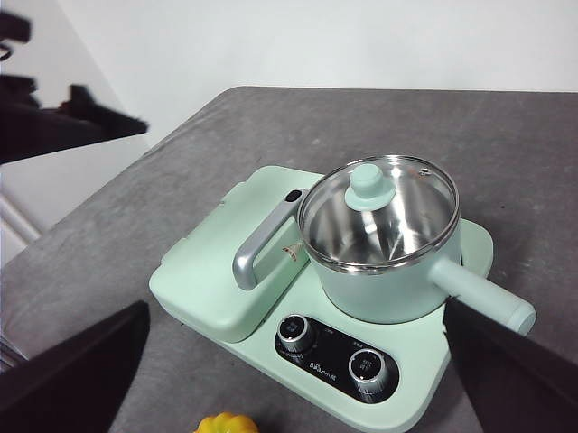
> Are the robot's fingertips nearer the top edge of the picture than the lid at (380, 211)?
No
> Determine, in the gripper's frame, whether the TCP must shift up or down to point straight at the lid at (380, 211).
Down
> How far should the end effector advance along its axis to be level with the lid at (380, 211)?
About 25.7 cm
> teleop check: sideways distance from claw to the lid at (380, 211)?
Right by 8.0 cm
